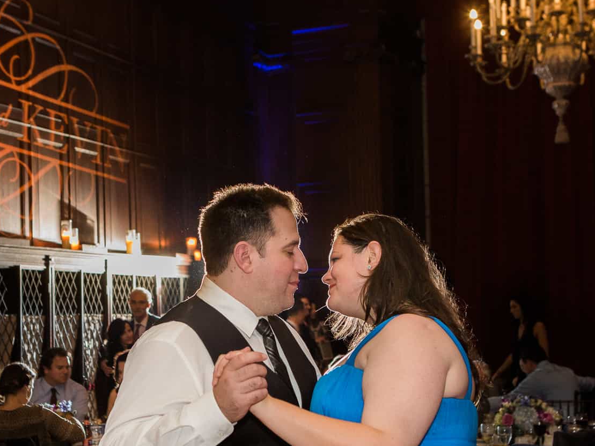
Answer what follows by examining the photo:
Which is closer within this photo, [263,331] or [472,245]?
[263,331]

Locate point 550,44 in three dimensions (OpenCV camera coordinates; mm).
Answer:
(1829, -1293, 7169)

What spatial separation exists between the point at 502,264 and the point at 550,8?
3963mm

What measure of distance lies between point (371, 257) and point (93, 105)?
21.7 ft

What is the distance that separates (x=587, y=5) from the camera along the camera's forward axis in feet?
26.8

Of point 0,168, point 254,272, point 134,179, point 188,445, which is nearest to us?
point 188,445

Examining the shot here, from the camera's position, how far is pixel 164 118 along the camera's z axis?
9.25 m

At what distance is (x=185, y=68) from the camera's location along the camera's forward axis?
31.8ft

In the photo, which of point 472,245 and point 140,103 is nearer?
point 140,103

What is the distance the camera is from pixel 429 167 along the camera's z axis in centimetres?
1122

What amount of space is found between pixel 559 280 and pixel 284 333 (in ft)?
28.2

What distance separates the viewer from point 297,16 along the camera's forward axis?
10987 millimetres

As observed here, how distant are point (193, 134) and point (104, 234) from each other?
6.05 feet

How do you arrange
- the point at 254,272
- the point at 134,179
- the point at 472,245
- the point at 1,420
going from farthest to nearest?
1. the point at 472,245
2. the point at 134,179
3. the point at 1,420
4. the point at 254,272

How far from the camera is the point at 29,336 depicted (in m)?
7.13

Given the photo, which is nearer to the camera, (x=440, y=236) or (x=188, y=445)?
(x=188, y=445)

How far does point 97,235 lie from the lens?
26.9 ft

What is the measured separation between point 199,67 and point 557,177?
3.96 m

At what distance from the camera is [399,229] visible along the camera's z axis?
6.71ft

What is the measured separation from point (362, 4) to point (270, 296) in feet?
29.7

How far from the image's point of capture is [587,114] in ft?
33.8

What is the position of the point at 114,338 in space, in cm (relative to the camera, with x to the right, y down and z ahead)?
(-137, 86, 705)

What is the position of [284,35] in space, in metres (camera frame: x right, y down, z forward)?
(-0.15, -2.14, 11.06)
